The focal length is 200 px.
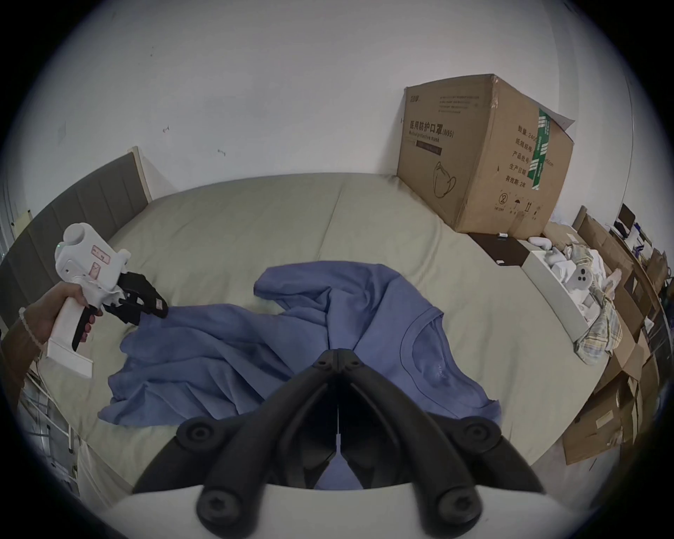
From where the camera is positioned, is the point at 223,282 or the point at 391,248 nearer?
the point at 223,282

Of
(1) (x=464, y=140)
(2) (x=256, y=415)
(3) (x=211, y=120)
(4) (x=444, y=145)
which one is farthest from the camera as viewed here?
(3) (x=211, y=120)

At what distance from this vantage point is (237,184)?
82.0 centimetres

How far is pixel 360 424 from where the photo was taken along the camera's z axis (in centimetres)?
7.1

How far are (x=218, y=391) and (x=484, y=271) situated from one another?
0.563 metres

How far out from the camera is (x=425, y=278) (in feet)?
1.219

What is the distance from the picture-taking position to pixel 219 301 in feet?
1.021

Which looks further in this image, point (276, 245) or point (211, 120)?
point (211, 120)

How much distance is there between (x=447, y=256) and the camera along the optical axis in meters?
0.433

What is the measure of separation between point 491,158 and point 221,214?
0.834 meters

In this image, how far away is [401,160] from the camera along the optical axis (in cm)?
89.3

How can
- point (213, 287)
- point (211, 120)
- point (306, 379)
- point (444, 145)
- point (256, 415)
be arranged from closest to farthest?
point (256, 415), point (306, 379), point (213, 287), point (444, 145), point (211, 120)

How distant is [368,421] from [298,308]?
0.225 m

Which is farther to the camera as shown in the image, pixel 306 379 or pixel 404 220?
pixel 404 220

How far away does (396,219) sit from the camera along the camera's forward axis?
558mm

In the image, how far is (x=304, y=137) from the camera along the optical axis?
0.822 metres

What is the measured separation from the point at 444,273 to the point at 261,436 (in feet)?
1.404

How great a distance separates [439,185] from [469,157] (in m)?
0.181

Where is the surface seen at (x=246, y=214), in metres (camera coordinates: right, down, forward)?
(-0.281, -0.172, 0.564)

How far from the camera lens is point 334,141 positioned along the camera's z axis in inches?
33.59

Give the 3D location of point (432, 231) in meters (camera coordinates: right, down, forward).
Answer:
(0.271, -0.110, 0.519)

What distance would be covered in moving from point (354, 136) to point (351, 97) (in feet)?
0.679

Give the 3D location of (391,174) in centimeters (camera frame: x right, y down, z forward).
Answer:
(29.4, -51.3, 97.6)
